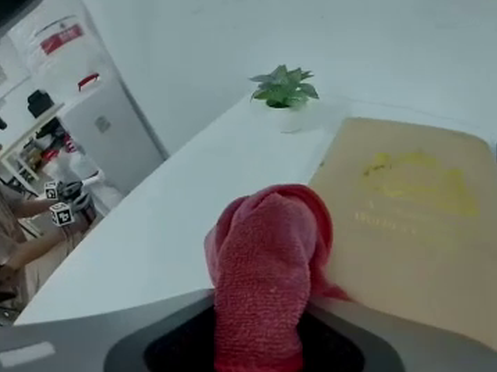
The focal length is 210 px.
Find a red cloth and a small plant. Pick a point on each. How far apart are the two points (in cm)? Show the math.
Red cloth: pixel (268, 244), depth ~ 8.8 cm
Small plant: pixel (281, 89), depth ~ 24.0 cm
Offset across the image ~ 14.9 cm
Depth offset = 24.0 - 8.8 = 15.2 cm
Distance = sqrt(offset across the image**2 + depth offset**2) = sqrt(14.9**2 + 15.2**2) = 21.3 cm
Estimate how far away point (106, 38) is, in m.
0.581
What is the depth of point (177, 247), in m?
0.195
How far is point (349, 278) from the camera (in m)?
0.110
